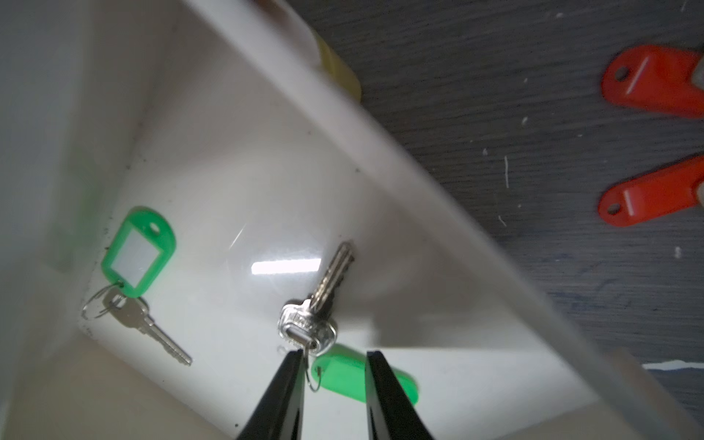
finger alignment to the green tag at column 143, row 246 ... 0.086 m to the left; 0.031 m up
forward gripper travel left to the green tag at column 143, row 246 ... 0.028 m
